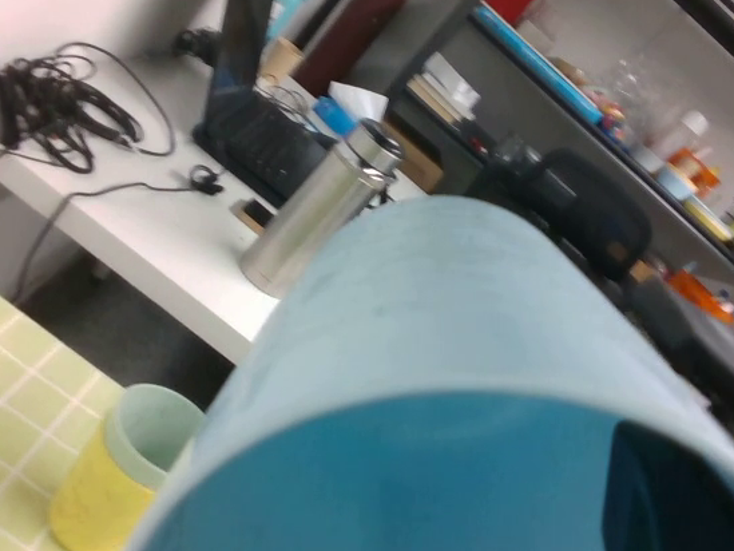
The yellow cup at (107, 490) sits 54.2 cm from the camera.
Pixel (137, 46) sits 141.1 cm from the camera.
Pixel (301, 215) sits 112.0 cm from the camera.
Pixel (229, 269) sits 112.6 cm from the camera.
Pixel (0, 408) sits 63.9 cm from the camera.
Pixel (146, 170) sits 120.6 cm from the camera.
